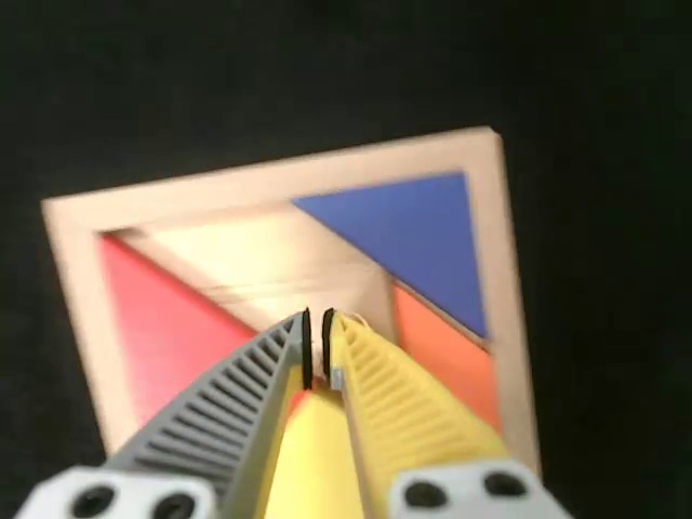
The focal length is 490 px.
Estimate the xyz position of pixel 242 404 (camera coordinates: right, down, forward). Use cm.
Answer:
(-1.8, 3.0, 9.6)

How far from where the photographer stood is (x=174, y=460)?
8.1cm

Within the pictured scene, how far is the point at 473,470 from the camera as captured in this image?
7.6 centimetres

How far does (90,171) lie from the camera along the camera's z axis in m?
0.133

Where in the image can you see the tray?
(271, 178)

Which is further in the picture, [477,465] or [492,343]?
[492,343]

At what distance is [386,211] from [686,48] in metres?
0.102

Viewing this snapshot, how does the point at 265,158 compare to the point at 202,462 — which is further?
the point at 265,158

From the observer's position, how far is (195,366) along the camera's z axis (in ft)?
0.453

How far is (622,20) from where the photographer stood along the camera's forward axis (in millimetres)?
142

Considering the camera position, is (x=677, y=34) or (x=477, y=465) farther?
(x=677, y=34)

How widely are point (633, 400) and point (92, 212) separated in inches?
6.76

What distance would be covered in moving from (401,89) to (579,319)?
8.8 cm

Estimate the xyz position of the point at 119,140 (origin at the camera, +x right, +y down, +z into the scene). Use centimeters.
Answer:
(-5.8, -3.0, 13.3)

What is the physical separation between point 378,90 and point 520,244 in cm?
6.2

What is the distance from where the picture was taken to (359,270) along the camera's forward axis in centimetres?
14.2

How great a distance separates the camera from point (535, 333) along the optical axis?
0.495ft

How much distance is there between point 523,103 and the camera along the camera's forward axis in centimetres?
14.2
